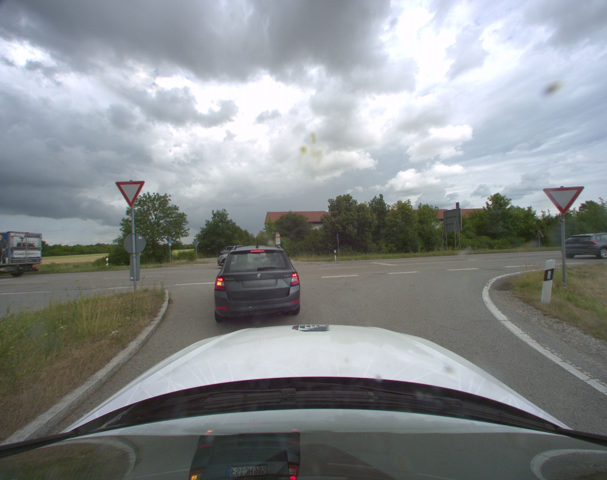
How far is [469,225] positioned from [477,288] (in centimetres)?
3346

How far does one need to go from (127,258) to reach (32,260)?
1082cm

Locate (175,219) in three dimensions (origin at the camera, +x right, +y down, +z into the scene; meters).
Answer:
(-16.66, -2.40, 28.58)

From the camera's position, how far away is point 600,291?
19.2ft

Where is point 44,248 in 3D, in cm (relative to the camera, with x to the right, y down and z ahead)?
(-1941, 68, 1673)

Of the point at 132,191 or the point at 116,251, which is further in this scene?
the point at 116,251

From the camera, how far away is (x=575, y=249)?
13460mm

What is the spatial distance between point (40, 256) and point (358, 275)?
22.5 metres

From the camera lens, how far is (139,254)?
27.8 meters

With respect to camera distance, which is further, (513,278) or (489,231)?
(489,231)

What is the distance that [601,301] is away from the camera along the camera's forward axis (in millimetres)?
5174

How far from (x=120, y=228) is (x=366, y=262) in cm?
2579

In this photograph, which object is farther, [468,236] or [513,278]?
[468,236]

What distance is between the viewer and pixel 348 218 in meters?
29.5

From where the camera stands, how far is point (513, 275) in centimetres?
852

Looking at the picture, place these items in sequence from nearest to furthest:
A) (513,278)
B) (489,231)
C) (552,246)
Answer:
(513,278) < (552,246) < (489,231)

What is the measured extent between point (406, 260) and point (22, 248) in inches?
1090

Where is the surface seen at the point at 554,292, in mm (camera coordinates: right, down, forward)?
(5960, 1283, 5488)

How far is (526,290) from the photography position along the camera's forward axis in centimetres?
592

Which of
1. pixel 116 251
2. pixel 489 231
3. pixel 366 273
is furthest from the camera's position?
pixel 489 231

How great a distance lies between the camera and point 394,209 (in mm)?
31502

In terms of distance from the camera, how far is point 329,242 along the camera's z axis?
30778 mm

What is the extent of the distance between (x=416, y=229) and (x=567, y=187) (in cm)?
2885
